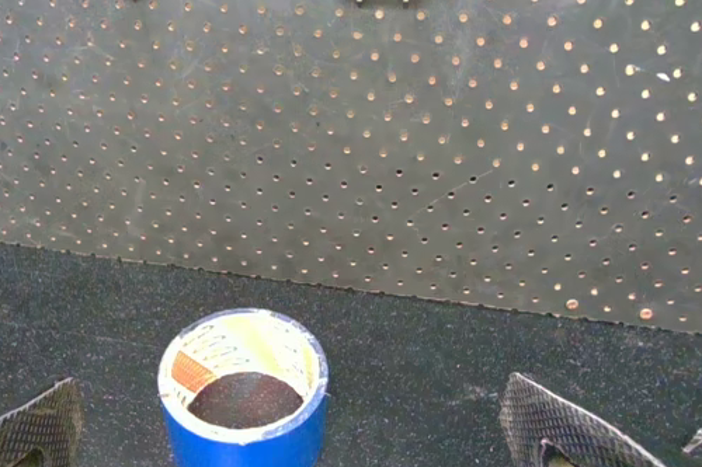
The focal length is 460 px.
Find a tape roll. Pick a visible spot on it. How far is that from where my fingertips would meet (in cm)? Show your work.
Where the fingertips would meet: pixel (297, 379), depth ≈ 9.8 cm
Tape roll: pixel (240, 341), depth ≈ 27.0 cm
Forward = object depth − fingertip depth = 27.0 − 9.8 = 17.2 cm
Right of the fingertips ≈ -3.3 cm
Down from the fingertips ≈ 2.9 cm
Total distance = √(forward² + right² + down²) = √(17.2² + (-3.3)² + 2.9²) = 17.8 cm
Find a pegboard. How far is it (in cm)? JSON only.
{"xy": [465, 146], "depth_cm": 30.7}
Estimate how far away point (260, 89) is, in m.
0.322
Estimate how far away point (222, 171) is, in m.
0.359
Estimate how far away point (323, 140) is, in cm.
32.8
